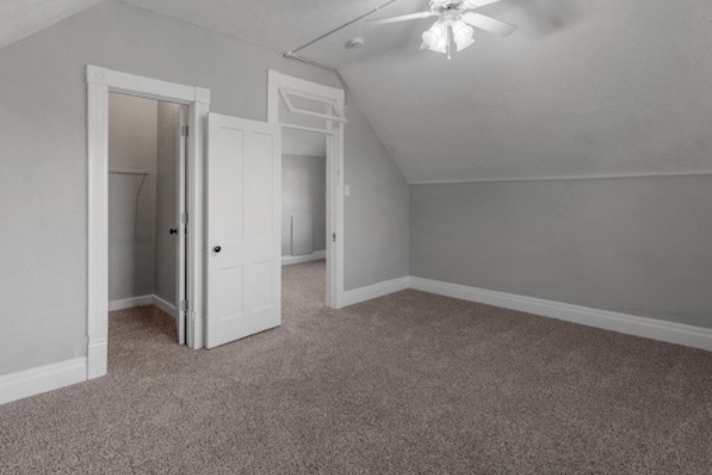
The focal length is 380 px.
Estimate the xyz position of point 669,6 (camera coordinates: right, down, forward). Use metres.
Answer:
(1.99, -1.48, 2.43)

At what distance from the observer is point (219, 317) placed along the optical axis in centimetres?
324

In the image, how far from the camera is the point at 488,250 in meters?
4.68

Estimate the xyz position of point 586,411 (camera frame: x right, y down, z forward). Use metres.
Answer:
(1.37, 1.03, 2.36)

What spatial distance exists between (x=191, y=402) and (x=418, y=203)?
3799 mm

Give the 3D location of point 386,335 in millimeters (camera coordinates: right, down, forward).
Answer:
(273, 905, 3595)

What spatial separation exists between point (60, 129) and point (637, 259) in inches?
192

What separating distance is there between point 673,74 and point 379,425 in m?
3.18

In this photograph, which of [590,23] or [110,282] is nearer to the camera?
[590,23]

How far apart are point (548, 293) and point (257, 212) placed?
3.23 m

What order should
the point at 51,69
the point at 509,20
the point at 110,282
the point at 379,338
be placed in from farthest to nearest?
the point at 110,282 → the point at 379,338 → the point at 509,20 → the point at 51,69

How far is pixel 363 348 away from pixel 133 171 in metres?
3.28

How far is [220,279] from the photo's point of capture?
3.23 meters

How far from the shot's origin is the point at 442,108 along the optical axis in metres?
4.02

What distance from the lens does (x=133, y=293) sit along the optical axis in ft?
14.4

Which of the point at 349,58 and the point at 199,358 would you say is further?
the point at 349,58

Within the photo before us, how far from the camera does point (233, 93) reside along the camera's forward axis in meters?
3.35

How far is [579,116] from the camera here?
3428mm

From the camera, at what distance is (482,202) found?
15.5ft

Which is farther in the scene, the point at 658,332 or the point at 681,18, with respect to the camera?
the point at 658,332

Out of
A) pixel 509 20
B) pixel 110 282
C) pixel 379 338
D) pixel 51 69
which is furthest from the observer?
pixel 110 282

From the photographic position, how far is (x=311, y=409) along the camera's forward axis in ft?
7.61

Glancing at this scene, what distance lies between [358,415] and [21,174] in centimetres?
258
